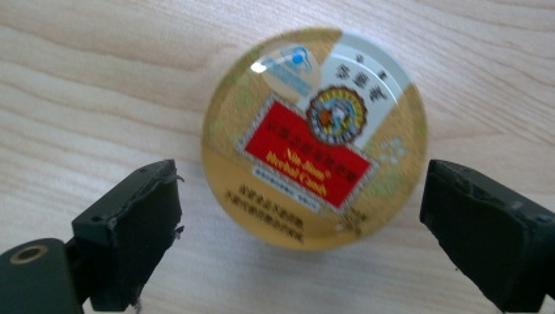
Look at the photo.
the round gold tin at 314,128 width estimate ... 68 mm
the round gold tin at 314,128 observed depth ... 84 mm
